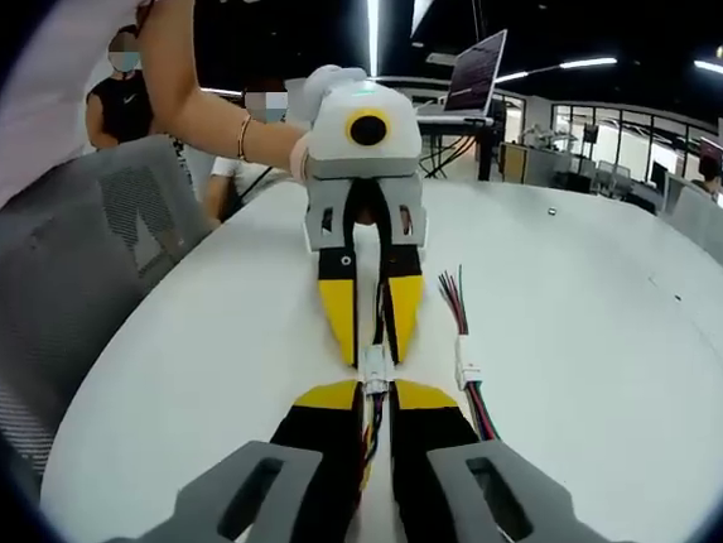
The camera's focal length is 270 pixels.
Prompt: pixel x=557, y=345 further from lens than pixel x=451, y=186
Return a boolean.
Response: False

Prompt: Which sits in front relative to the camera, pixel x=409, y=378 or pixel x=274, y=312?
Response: pixel x=409, y=378

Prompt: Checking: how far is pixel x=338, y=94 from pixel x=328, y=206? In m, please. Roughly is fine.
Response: 0.08

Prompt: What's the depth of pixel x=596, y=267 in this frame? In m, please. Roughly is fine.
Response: 0.22

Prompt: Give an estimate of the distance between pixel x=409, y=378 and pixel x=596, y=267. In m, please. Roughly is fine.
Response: 0.26

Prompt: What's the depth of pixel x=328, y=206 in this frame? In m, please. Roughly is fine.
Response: 0.18

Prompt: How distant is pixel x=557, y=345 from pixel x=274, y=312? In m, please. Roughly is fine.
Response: 0.20

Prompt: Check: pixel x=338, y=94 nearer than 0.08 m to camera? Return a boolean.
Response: False

